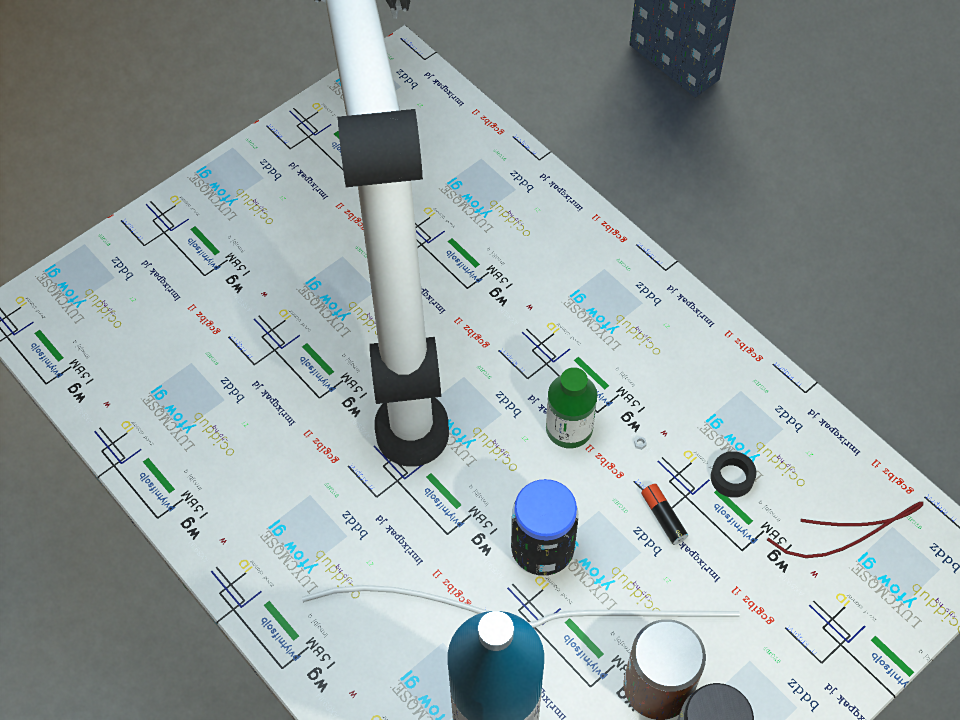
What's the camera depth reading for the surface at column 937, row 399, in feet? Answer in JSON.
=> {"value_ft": 8.5}
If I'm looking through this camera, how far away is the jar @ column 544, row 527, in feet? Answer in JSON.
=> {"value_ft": 4.8}
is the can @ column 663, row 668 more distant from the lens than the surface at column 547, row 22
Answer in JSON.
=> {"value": false}
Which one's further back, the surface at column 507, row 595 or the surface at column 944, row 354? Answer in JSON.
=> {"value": "surface at column 944, row 354"}
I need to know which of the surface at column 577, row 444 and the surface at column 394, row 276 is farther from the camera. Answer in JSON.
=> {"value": "surface at column 577, row 444"}
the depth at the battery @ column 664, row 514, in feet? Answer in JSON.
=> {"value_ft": 5.1}
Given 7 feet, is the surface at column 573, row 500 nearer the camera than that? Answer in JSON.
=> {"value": true}
